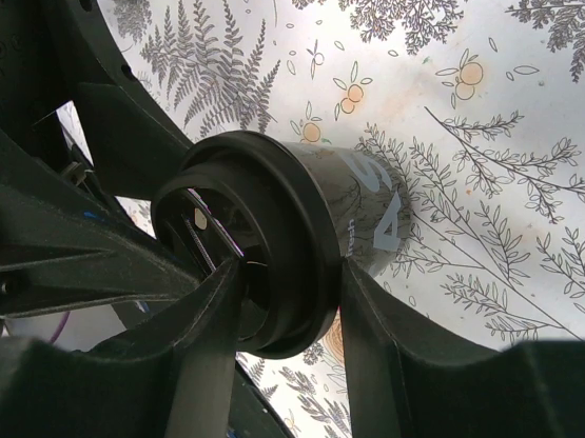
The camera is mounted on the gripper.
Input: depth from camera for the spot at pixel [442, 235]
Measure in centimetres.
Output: The camera is 20.7 cm from the spot at pixel [442, 235].
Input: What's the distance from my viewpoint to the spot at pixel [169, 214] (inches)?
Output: Roughly 6.2 in from the viewpoint.
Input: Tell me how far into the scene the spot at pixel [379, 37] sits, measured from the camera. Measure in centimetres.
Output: The camera is 20.8 cm from the spot at pixel [379, 37].
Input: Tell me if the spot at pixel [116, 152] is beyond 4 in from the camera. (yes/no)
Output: Yes
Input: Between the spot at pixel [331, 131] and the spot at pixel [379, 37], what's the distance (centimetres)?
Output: Around 5.6 cm.
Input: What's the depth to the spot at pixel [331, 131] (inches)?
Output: Roughly 9.4 in.
